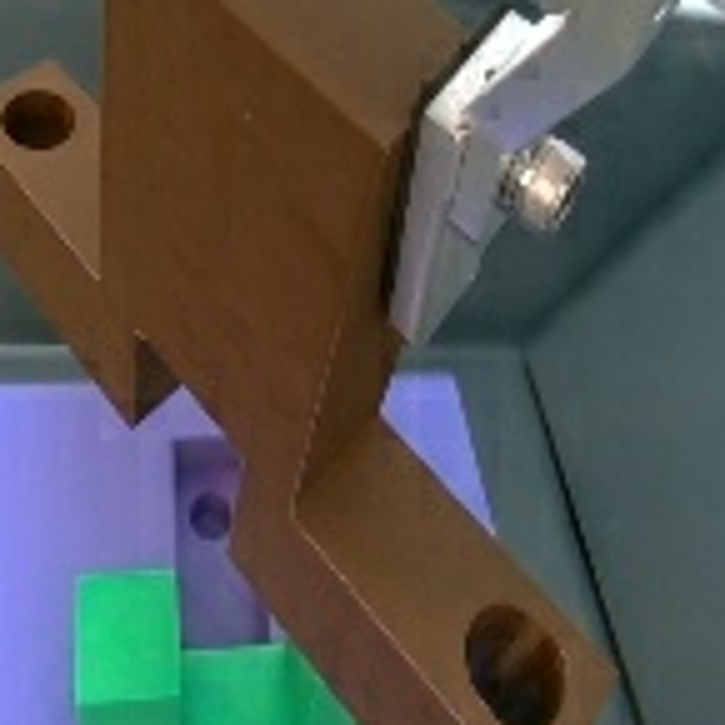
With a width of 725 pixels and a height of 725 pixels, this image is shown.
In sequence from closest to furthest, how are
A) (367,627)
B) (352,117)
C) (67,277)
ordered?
(352,117) < (367,627) < (67,277)

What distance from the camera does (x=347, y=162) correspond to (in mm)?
110

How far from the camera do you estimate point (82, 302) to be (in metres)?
0.181

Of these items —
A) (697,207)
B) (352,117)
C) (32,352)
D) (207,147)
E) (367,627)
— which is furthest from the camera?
(697,207)

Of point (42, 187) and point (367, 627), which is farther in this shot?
point (42, 187)

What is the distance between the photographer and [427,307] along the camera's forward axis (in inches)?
5.07

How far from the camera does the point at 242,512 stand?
0.555 ft

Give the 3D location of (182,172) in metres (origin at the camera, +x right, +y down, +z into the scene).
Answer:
(-0.032, -0.025, 0.136)

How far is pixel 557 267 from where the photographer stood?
17.62 inches

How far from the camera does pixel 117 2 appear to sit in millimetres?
129

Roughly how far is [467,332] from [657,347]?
0.098 metres

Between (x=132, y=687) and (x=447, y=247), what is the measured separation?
14.7cm

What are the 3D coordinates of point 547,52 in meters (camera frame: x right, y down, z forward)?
(0.023, -0.029, 0.101)

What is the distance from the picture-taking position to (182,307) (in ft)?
0.502

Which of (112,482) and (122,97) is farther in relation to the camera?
(112,482)

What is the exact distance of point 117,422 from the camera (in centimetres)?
32.0

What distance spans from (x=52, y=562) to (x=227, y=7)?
0.715ft

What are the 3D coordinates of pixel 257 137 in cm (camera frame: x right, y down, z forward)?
(-1.6, -2.6, 12.0)

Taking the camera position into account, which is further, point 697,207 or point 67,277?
point 697,207

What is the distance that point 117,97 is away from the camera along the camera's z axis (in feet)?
0.458

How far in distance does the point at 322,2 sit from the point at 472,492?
246mm

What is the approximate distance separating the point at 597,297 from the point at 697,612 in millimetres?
136

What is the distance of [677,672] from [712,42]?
219 mm
